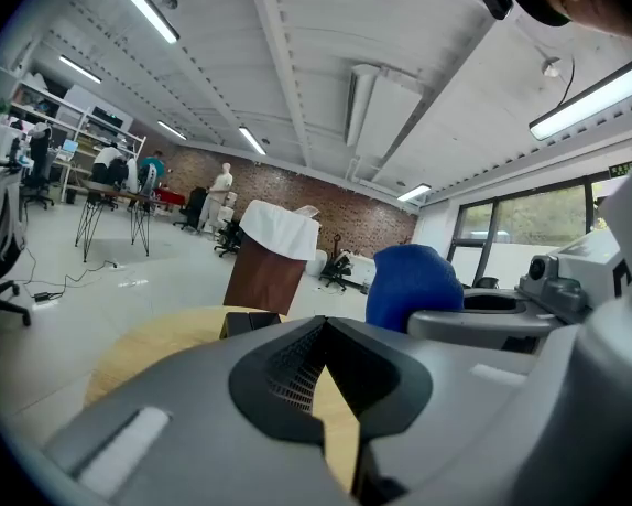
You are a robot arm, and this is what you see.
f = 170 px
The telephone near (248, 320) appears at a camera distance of 31.7 centimeters.
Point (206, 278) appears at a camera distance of 212.4 centimeters.
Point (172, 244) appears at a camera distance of 255.5 centimeters.
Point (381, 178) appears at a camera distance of 379.6 centimeters.
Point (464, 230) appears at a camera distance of 271.4 centimeters.
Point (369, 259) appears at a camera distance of 417.0 centimeters.
